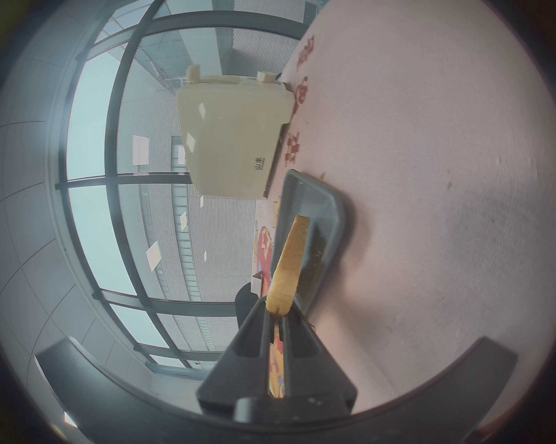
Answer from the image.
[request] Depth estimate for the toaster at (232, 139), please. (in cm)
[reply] 20.2 cm
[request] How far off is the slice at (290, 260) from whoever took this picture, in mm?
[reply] 83 mm
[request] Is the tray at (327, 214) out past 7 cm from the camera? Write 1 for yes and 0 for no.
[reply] 1
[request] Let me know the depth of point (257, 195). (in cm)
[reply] 32.3 cm
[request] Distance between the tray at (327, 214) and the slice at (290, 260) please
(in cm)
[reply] 4.3 cm
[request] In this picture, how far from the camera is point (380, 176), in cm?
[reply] 6.2 cm
